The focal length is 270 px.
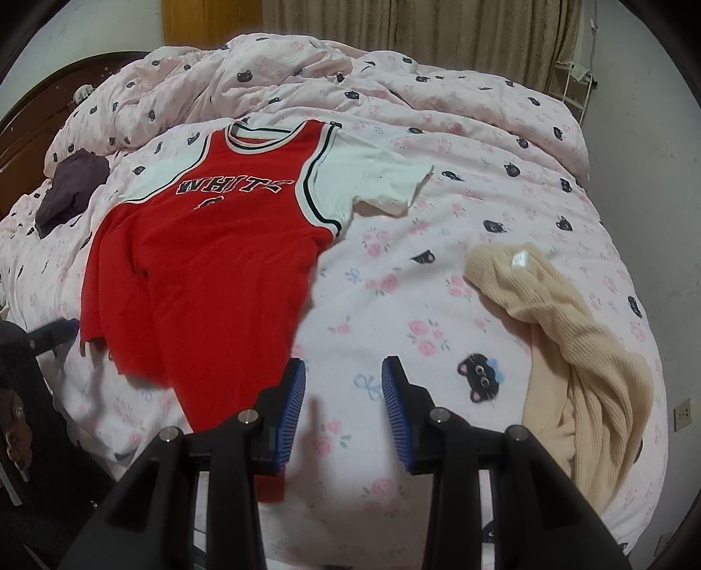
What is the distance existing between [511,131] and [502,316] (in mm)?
429

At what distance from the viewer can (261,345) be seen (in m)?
0.164

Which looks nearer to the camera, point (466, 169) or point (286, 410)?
point (286, 410)

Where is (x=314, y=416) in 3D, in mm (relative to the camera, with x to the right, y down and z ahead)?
(-21, 77, 145)

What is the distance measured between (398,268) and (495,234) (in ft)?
0.435

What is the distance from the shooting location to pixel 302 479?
0.124m

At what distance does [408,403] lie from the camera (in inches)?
3.34

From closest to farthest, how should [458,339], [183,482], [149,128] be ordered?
[183,482] → [458,339] → [149,128]

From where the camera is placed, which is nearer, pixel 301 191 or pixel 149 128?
pixel 301 191

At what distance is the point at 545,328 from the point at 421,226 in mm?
154

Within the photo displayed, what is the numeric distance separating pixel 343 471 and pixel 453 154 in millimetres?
424

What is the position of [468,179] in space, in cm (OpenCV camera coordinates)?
(16.6, -15.0, 33.6)

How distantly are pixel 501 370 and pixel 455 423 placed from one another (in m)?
0.112

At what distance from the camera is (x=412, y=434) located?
0.234 ft

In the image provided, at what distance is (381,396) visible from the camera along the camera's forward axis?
0.151 m

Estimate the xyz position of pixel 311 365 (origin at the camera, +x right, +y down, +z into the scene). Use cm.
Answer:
(-2.5, 5.0, 16.4)

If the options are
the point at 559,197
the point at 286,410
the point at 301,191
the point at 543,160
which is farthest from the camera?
the point at 543,160

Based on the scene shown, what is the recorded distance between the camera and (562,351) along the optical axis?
13.8 centimetres

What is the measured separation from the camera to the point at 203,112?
1.582 ft

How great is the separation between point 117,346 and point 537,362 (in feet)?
1.054

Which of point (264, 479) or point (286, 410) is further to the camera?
point (264, 479)

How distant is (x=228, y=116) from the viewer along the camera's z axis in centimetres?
45.3

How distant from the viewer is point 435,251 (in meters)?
0.227
